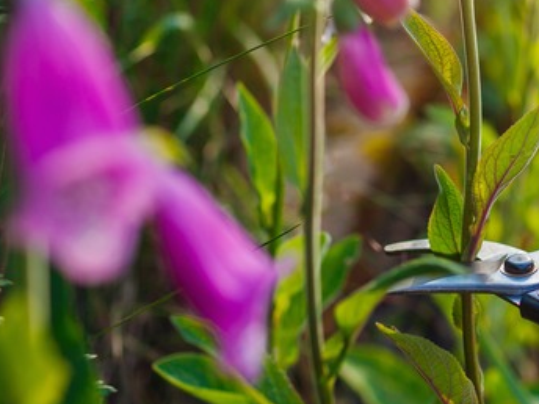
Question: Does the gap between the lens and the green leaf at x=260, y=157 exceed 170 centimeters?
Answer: No.

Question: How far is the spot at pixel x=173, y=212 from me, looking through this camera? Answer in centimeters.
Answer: About 48.0 centimeters from the camera.

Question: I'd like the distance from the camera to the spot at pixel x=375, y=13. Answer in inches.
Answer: I'd estimate 22.6 inches.

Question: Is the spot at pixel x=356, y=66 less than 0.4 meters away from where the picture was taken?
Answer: No.

